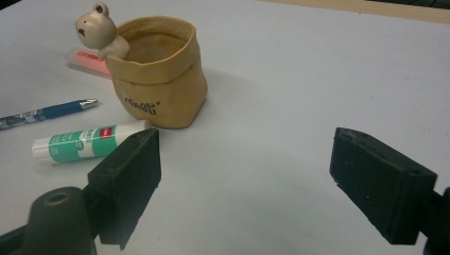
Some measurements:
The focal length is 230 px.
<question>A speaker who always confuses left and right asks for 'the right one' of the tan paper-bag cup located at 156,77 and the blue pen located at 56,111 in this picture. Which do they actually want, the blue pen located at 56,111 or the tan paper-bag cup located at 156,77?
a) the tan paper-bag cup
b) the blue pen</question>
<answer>b</answer>
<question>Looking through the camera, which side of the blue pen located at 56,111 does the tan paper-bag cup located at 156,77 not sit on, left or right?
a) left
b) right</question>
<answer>a</answer>
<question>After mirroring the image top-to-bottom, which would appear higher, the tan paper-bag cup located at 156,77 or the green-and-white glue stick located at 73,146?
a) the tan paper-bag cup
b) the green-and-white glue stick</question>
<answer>b</answer>
